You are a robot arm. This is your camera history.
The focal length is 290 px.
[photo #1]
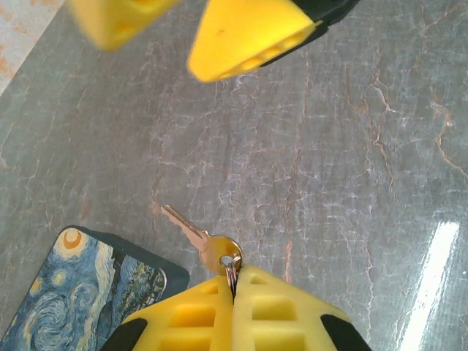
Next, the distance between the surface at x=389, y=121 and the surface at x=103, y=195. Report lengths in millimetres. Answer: 370 millimetres
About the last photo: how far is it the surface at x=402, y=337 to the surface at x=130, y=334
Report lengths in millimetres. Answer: 312 millimetres
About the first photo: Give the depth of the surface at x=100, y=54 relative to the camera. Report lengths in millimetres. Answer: 455 millimetres
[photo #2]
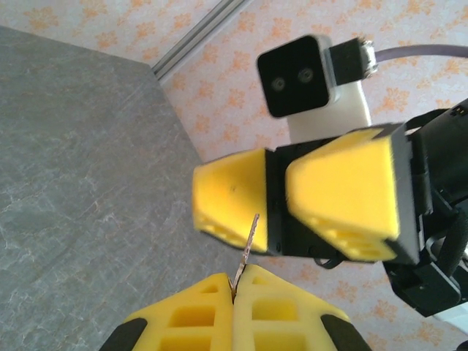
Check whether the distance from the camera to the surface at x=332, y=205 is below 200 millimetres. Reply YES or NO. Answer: YES
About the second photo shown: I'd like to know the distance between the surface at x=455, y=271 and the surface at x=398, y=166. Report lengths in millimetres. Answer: 182 millimetres
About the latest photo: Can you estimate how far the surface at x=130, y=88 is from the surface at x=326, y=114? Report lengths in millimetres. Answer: 617 millimetres
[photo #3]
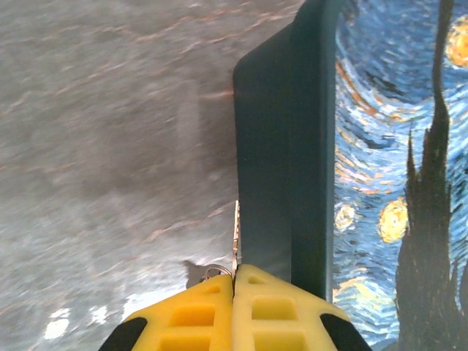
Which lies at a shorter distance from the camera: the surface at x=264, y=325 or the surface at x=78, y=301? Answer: The surface at x=264, y=325
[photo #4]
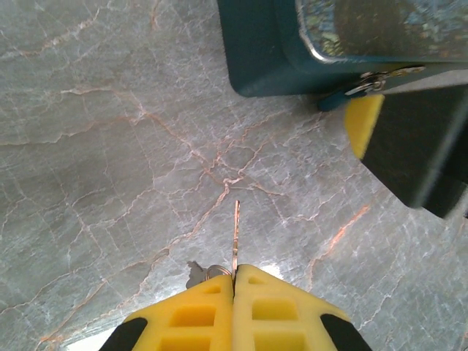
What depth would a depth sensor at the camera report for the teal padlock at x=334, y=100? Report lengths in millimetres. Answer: 209 millimetres
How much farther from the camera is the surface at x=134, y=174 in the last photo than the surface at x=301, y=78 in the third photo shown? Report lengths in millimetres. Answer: 89 millimetres
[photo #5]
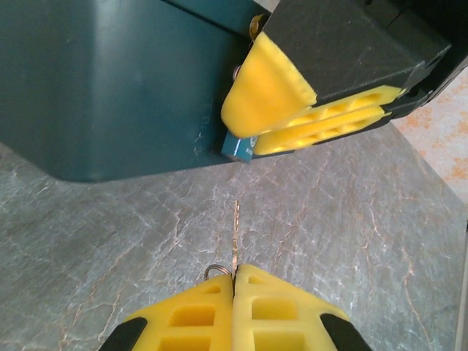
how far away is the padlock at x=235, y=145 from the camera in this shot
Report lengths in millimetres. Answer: 121 millimetres
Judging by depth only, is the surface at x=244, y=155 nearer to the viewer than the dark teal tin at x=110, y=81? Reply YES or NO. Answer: NO
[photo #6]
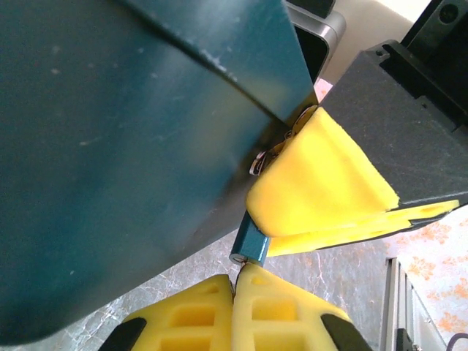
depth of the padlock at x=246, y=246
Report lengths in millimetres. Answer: 94 millimetres
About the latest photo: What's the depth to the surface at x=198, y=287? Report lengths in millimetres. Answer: 80 millimetres
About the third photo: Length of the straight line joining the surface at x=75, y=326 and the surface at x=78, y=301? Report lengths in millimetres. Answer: 12 millimetres
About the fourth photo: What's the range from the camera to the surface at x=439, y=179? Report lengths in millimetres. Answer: 130 millimetres
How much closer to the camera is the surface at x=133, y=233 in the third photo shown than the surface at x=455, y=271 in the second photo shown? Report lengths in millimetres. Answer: 88 millimetres
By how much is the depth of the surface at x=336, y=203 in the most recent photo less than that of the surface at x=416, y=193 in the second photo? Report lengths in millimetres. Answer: 57 millimetres
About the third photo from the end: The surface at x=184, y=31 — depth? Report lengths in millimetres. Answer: 174 millimetres
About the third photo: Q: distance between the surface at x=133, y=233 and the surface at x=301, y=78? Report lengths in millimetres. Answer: 98 millimetres
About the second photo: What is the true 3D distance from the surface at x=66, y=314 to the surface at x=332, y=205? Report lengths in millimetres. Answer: 389 millimetres
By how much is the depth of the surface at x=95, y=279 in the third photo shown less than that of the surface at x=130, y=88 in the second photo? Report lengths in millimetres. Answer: 556 millimetres
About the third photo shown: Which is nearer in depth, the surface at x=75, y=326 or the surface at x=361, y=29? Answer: The surface at x=361, y=29
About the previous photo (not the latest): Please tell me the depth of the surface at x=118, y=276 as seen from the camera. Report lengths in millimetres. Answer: 182 millimetres
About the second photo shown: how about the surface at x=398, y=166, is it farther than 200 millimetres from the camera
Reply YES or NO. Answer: NO
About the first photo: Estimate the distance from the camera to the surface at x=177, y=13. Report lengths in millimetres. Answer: 449 millimetres
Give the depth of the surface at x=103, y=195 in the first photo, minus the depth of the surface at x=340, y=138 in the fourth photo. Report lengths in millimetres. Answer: 148 millimetres
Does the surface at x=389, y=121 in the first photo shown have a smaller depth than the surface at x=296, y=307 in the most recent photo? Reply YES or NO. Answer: NO
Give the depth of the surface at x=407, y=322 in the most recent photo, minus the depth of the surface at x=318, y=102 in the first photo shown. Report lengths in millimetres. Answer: 163 millimetres
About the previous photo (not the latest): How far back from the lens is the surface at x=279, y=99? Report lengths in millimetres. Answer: 103 millimetres
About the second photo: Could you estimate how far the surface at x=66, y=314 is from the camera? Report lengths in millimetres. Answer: 353 millimetres
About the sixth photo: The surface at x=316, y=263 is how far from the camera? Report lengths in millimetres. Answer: 356 millimetres
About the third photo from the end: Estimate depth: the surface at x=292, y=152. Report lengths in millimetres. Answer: 209 millimetres
